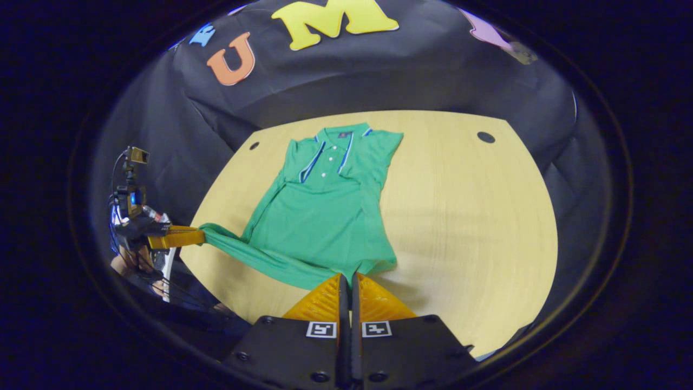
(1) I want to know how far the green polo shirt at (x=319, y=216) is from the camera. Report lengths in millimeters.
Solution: The scene depth at the green polo shirt at (x=319, y=216) is 331 mm.
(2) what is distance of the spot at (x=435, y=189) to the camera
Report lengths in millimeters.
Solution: The distance between the lens and the spot at (x=435, y=189) is 296 mm.
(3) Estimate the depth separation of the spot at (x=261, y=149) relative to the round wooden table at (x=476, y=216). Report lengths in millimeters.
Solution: From the viewpoint, the spot at (x=261, y=149) is farther than the round wooden table at (x=476, y=216) by approximately 365 mm.
